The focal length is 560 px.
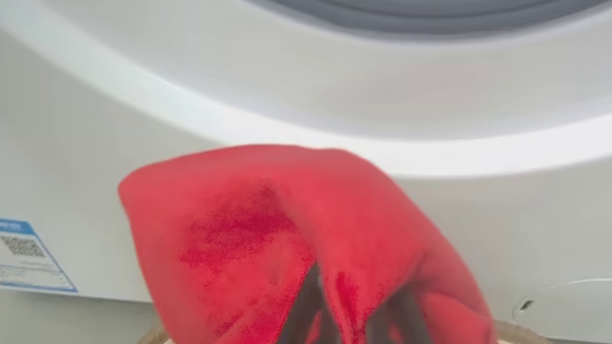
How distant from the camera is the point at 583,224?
337 mm

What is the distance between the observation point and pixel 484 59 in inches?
11.18

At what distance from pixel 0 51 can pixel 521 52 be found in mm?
257

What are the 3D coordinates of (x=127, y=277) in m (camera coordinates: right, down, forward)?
(-0.145, 0.087, 0.464)

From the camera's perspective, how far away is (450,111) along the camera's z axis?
31.0 centimetres

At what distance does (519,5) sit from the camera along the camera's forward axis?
0.845 feet

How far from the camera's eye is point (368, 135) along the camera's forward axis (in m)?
0.328

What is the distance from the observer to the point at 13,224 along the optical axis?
42.0 cm

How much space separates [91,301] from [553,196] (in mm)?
413

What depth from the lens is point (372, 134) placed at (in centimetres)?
32.8

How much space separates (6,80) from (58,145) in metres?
0.048

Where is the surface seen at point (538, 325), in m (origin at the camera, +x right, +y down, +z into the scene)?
(0.198, 0.131, 0.449)

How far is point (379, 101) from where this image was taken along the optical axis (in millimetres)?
312

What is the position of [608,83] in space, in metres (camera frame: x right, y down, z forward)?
(0.156, -0.047, 0.282)

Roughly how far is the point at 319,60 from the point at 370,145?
0.060m

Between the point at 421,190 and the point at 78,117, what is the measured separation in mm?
196

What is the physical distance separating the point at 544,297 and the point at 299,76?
0.855ft

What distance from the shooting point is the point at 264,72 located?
310 mm
